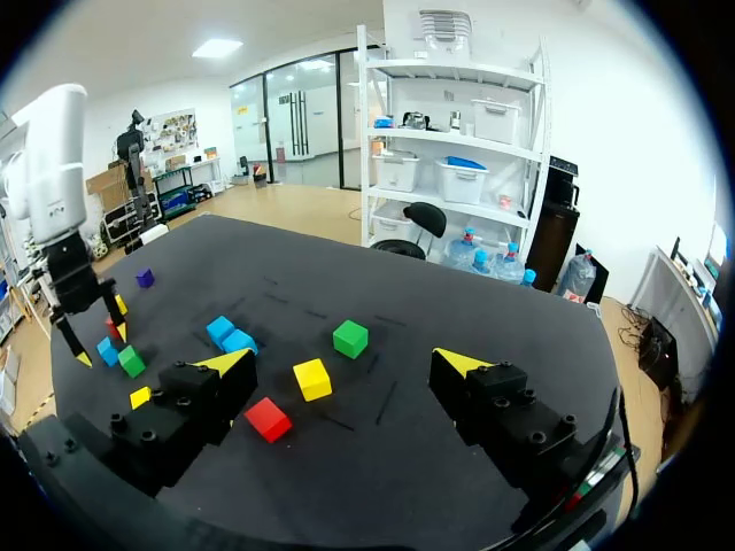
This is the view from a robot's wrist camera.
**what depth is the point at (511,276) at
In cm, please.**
~106.3 cm.

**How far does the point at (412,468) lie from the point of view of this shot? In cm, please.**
~15.8 cm.

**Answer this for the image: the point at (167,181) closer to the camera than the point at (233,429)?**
Nope.

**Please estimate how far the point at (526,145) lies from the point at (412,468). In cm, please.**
~186.7 cm.

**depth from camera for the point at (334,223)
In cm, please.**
~252.3 cm.

